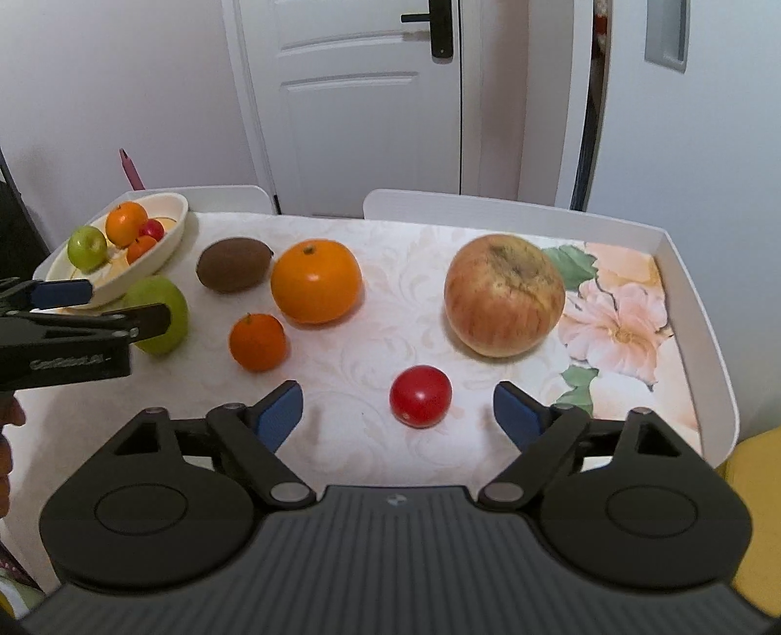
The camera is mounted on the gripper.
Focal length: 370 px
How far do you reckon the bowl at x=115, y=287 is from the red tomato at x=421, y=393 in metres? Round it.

0.29 m

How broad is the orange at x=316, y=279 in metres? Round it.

0.06 m

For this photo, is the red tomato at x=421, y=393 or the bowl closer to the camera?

The red tomato

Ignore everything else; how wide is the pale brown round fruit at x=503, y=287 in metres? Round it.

0.07 m

